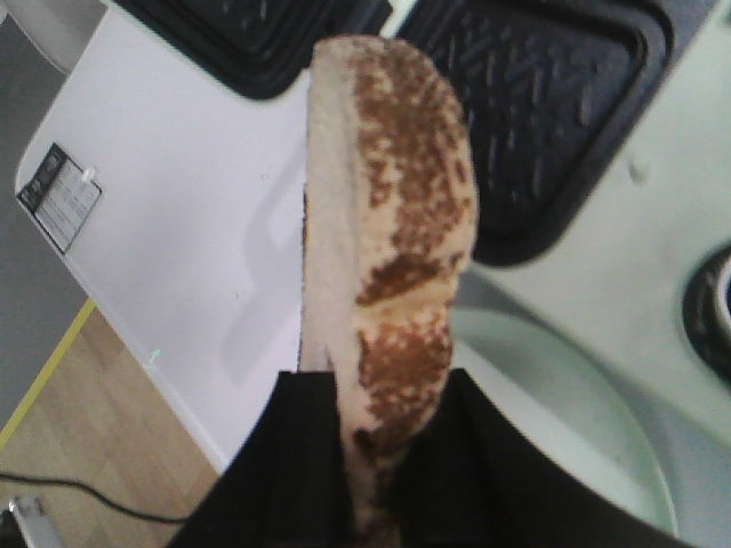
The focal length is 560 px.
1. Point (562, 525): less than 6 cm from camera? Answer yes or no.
no
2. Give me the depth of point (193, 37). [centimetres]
25.7
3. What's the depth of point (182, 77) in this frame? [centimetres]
48.7
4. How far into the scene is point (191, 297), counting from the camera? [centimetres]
40.8
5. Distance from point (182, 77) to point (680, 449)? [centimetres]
44.9
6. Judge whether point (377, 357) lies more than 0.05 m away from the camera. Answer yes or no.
yes
